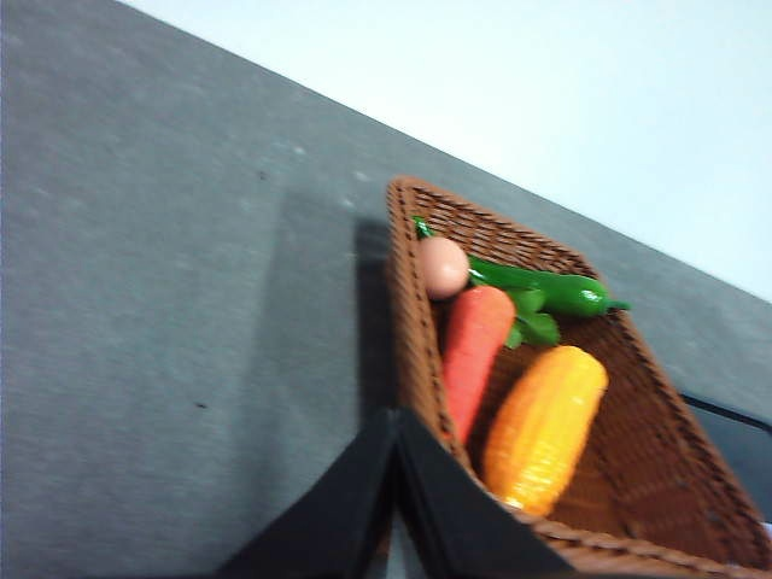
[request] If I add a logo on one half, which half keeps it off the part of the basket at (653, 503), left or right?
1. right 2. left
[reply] 2
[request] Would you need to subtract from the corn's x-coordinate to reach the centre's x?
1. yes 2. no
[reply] 1
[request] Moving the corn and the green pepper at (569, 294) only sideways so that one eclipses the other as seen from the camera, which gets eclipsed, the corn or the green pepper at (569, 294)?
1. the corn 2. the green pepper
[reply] 2
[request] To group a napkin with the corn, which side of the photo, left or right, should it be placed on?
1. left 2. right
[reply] 2
